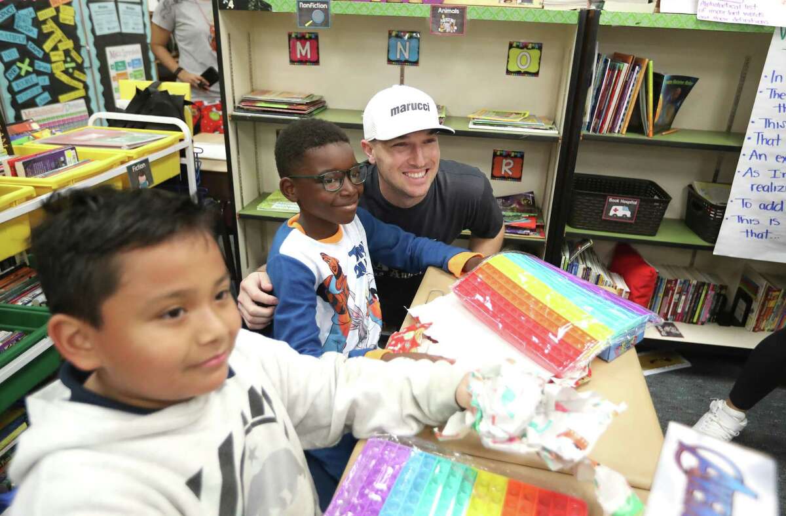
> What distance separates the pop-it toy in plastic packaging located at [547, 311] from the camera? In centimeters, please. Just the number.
105.7
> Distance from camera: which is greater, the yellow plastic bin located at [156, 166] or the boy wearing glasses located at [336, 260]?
yellow plastic bin
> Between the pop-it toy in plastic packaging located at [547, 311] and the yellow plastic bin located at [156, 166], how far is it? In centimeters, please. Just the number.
123.1
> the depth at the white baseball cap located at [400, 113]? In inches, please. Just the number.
54.2
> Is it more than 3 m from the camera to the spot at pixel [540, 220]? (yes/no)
No
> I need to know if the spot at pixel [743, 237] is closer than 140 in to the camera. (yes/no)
Yes
